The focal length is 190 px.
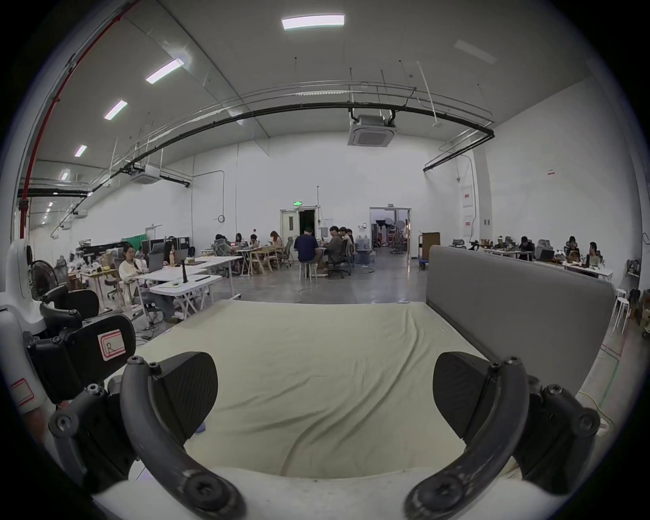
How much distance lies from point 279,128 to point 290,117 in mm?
902

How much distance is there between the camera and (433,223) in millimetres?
6979

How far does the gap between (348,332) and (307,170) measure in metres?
7.065

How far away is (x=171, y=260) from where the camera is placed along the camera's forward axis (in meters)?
2.195

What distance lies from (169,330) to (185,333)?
0.176 meters

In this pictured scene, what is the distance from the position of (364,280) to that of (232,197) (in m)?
6.366

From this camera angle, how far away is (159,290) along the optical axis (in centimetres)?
115.5

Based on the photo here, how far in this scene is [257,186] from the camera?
713.4cm

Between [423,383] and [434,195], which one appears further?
[434,195]

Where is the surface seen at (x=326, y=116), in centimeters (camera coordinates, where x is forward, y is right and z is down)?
(549.7, 5.4, -501.1)

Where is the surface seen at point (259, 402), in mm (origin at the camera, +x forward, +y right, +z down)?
(589, -255, 551)

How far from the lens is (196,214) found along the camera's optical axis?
7.388 m

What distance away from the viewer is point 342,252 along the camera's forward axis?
4.713 m

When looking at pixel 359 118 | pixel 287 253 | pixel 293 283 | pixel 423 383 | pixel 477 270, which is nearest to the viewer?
pixel 423 383

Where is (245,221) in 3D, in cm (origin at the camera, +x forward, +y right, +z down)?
(735.7, -324.9, -158.2)

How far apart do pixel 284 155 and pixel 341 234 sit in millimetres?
4493

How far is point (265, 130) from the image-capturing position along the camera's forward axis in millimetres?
6224

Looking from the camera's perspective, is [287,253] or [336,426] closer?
[336,426]

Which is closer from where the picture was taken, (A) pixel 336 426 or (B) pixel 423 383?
(A) pixel 336 426

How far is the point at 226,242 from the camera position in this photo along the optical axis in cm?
498.3

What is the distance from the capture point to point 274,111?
3.051 metres

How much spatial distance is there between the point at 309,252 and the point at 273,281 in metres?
1.190

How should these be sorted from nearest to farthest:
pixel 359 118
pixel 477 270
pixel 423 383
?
pixel 423 383 → pixel 477 270 → pixel 359 118
